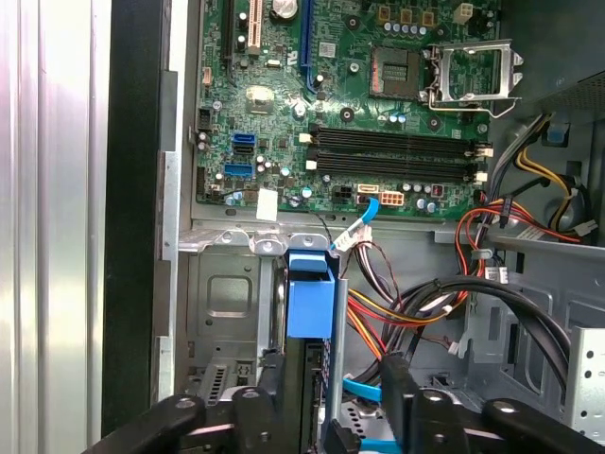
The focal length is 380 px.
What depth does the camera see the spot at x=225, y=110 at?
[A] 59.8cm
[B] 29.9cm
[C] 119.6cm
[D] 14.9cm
B
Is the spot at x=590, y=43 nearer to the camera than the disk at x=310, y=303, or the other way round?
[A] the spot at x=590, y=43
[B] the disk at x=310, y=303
B
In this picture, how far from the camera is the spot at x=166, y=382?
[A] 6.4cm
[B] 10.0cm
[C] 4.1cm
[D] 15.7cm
D
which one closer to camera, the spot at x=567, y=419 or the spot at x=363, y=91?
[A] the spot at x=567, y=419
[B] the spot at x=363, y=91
A
